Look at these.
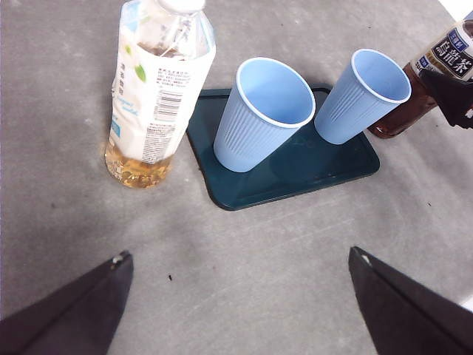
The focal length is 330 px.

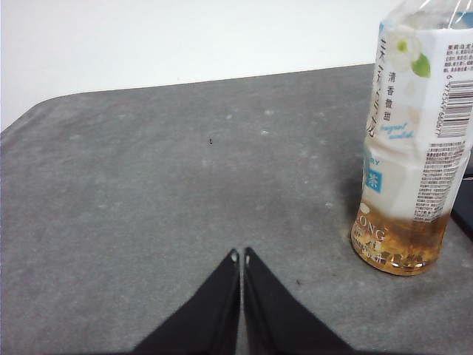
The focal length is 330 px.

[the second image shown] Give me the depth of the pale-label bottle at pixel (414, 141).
roughly 19.4 centimeters
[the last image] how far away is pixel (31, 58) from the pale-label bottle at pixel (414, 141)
roughly 69.5 centimeters
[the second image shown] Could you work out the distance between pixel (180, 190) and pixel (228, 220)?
roughly 7.9 centimeters
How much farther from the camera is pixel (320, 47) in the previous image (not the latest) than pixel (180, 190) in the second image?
21.6 centimeters
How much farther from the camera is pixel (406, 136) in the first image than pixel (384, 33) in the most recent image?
35.6 centimeters
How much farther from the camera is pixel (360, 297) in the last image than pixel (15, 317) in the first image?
15.6 centimeters
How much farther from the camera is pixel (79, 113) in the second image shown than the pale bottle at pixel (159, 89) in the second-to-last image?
36.6 centimeters
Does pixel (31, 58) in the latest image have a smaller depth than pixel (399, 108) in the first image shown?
no
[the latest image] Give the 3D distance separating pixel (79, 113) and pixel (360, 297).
roughly 54.1 centimeters
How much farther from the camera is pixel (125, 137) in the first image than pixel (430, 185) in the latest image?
7.0 centimeters
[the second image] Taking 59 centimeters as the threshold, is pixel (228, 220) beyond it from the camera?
no
